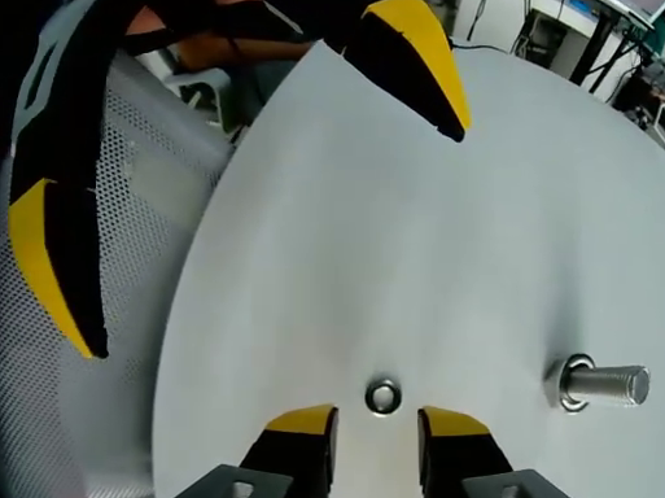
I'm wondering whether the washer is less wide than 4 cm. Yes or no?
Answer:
Yes
